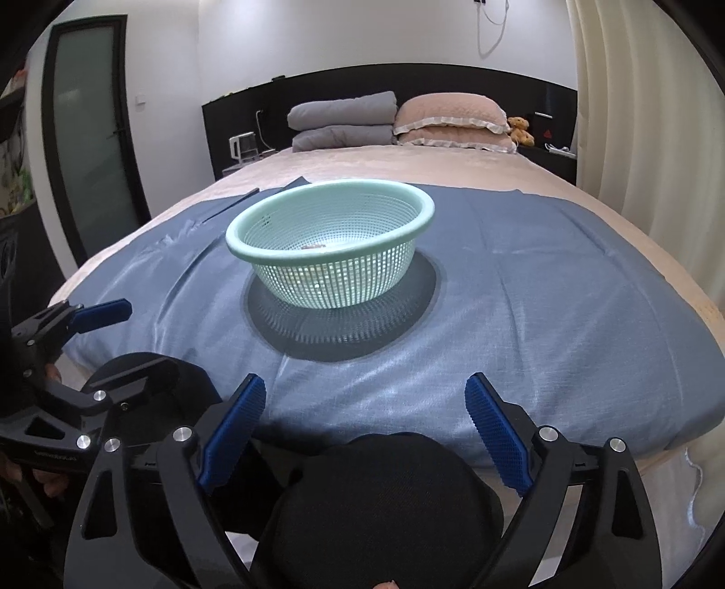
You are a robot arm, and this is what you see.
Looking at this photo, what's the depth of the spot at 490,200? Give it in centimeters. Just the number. 47.1
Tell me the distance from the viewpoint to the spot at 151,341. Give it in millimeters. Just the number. 253
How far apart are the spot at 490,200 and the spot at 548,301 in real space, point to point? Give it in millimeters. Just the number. 308
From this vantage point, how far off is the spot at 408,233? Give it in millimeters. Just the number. 201
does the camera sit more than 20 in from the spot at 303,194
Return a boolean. false
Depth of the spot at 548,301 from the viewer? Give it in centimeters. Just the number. 23.9
